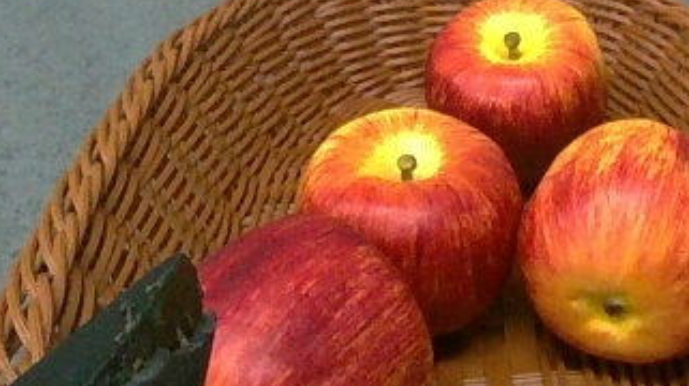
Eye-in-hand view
The side offset from the fingertips to the red apple at (413, 176) works out to 2.5 cm to the left.
Looking through the camera, the red apple at (413, 176) is about 25.2 cm away.
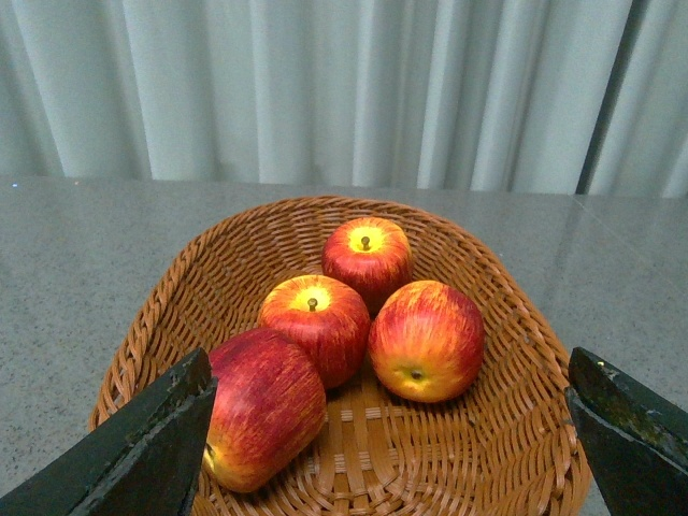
The side offset from the fingertips to the brown wicker basket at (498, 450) works out to 7.2 cm to the right.
Looking through the camera, the brown wicker basket is about 22.4 cm away.
